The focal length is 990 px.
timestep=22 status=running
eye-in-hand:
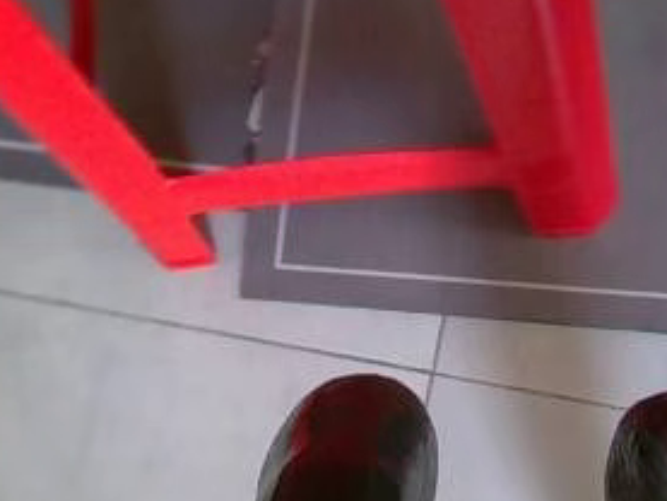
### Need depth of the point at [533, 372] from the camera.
0.658m.

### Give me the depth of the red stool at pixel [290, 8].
0.753m.

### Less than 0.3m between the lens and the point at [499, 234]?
No.

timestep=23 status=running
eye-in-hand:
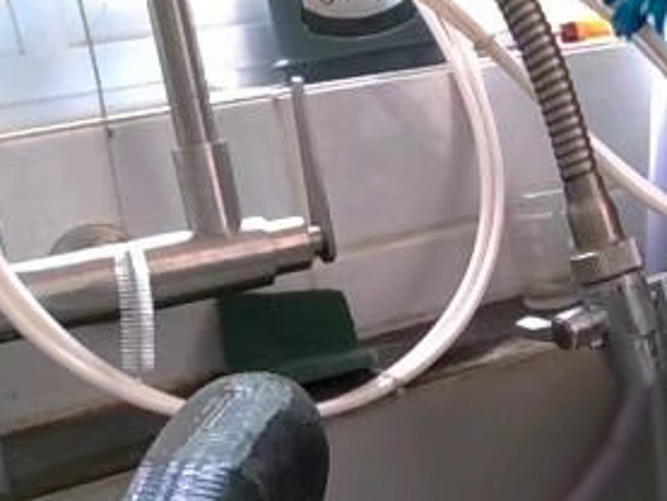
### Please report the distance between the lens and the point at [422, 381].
0.426m.

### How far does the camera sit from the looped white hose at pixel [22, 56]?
0.457m.

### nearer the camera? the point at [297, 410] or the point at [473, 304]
The point at [297, 410].

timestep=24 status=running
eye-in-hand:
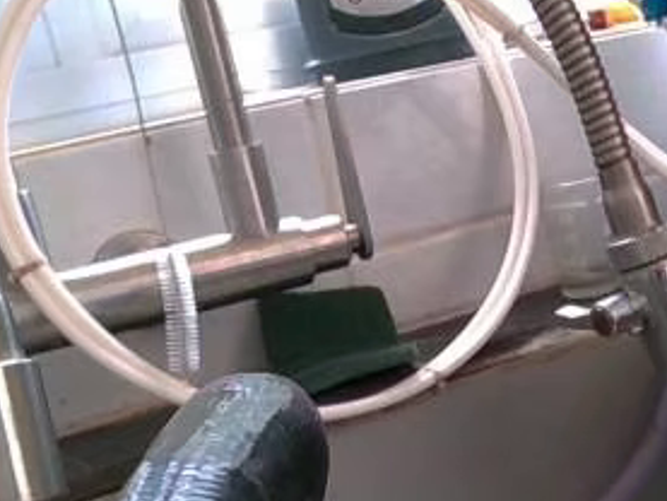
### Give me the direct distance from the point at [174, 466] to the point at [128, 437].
0.364m.

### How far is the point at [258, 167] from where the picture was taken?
0.419m.

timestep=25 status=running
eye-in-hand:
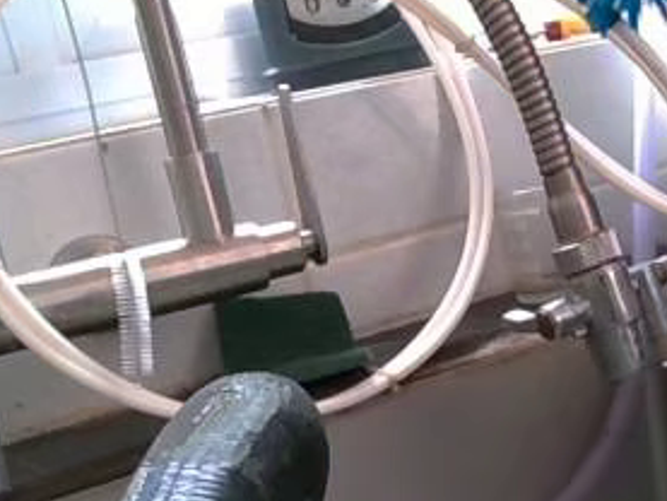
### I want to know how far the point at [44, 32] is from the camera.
0.461m.

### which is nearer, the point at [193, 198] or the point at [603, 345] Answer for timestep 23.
The point at [603, 345].

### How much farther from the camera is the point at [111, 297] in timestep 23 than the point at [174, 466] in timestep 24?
0.324m.

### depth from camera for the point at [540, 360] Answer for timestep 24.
0.438m.

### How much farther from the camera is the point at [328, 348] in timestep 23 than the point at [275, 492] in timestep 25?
0.359m.

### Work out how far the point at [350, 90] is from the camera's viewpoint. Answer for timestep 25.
0.495m.

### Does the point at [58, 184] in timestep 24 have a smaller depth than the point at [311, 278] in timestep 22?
Yes.

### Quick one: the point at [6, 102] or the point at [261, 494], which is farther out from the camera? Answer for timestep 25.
The point at [6, 102].

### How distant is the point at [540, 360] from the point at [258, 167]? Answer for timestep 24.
0.152m.

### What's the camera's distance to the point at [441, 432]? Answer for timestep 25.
0.449m.

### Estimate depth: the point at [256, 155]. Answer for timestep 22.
0.739m.

